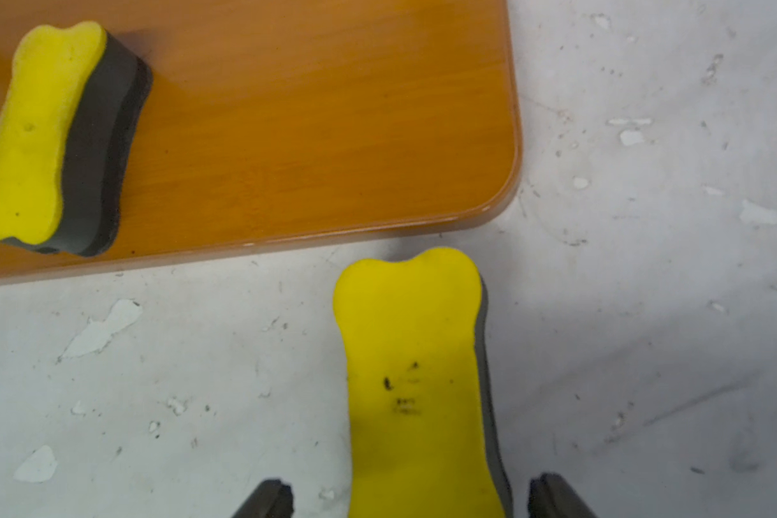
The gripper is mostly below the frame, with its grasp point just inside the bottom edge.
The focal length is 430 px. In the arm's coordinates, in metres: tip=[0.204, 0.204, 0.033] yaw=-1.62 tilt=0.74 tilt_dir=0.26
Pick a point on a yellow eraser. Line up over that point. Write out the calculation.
Yellow eraser: pixel (417, 412)
Going straight down, the gripper lands at: (412, 497)
Offset right in the image ~ 0.001 m
Offset up in the image ~ 0.017 m
Image right, in the arm's axes = (cos(yaw), sin(yaw)) = (cos(-1.62), sin(-1.62)) = (-0.049, -0.999)
Image up, in the arm's axes = (-sin(yaw), cos(yaw)) = (0.999, -0.049)
Move = offset right * image right + offset up * image up = 0.001 * (-0.049, -0.999) + 0.017 * (0.999, -0.049) = (0.017, -0.002) m
New position = tip + move = (0.204, 0.204) + (0.017, -0.002) = (0.221, 0.202) m
Length of the move = sqrt(0.017**2 + (-0.002)**2) = 0.017 m
Lined up to begin with (within 0.02 m)? 0.017 < 0.02, so yes
